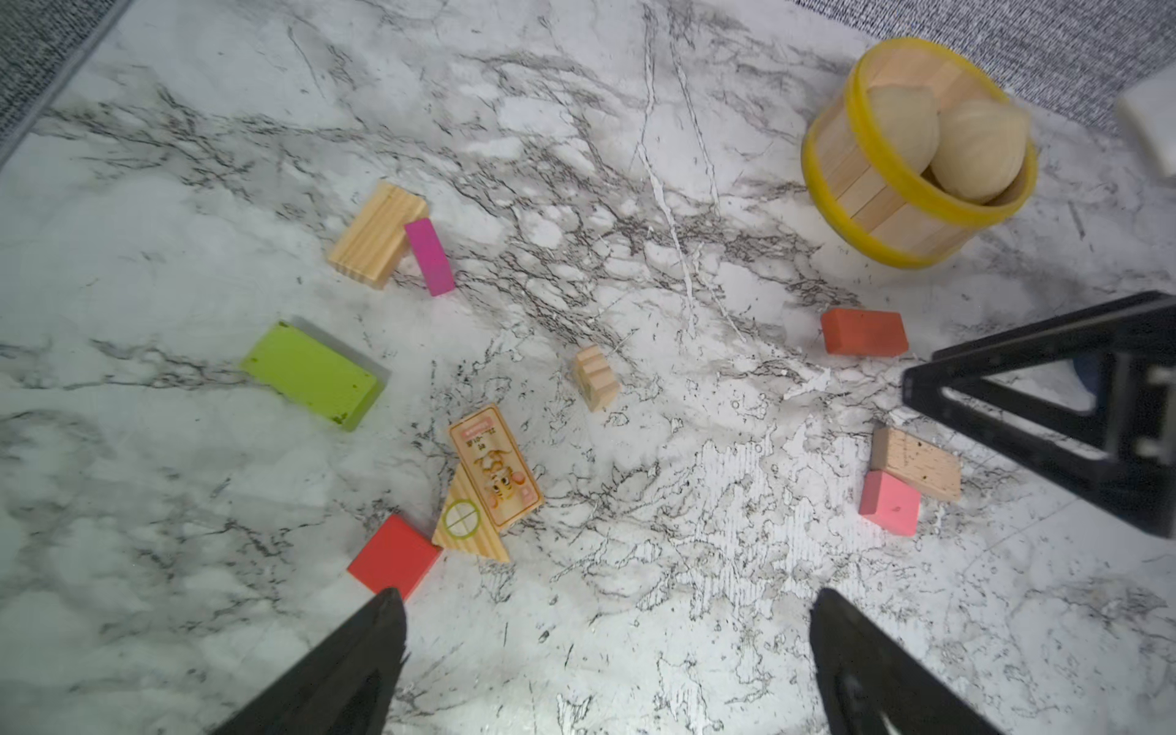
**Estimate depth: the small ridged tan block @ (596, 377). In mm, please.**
It's 233 mm away.

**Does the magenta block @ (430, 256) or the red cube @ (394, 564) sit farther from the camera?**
The magenta block is further away.

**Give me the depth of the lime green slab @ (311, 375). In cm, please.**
Depth: 21.5 cm.

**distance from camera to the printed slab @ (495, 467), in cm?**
22.3 cm from the camera.

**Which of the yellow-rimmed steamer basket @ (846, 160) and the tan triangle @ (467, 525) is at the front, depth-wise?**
The tan triangle is nearer.

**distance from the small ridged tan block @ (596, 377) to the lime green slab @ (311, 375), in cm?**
Straight line: 15.1 cm.

